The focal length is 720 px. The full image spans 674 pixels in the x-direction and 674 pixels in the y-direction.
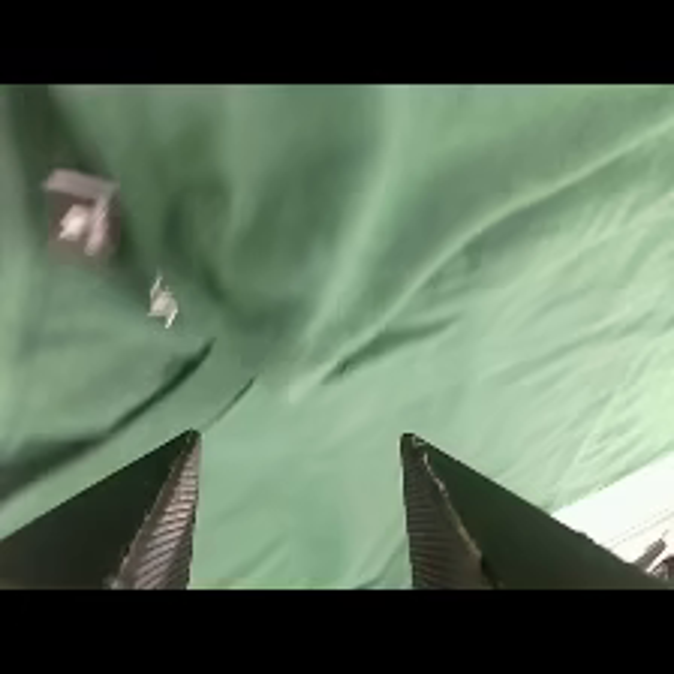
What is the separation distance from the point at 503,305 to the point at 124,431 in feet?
0.484

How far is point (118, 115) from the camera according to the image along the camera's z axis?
0.147m

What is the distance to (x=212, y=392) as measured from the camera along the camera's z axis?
0.220 metres

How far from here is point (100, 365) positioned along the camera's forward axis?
19.0 centimetres

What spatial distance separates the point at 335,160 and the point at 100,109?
6.3cm

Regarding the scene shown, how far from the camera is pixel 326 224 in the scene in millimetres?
198

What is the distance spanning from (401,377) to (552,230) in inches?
2.97

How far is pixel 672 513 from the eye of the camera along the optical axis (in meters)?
0.624

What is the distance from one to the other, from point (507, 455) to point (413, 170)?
20.6cm

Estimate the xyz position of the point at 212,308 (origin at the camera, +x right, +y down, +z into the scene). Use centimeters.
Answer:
(-2.8, -1.1, 19.7)

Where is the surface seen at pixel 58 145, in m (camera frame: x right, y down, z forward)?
(-0.051, -0.041, 0.145)

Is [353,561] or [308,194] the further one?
[353,561]

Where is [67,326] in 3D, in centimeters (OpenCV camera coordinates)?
(-6.0, -0.5, 17.6)

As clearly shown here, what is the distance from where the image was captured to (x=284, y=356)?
0.227 meters

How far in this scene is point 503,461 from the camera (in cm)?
36.9

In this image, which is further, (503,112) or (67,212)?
(503,112)

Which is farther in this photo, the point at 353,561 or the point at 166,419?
the point at 353,561

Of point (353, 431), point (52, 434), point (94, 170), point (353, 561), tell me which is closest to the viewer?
point (94, 170)

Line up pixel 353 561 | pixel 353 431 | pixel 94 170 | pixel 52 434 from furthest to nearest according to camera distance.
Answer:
pixel 353 561, pixel 353 431, pixel 52 434, pixel 94 170

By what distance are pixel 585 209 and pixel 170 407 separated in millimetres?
162

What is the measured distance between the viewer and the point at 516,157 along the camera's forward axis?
0.221 meters

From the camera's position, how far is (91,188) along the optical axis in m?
0.155
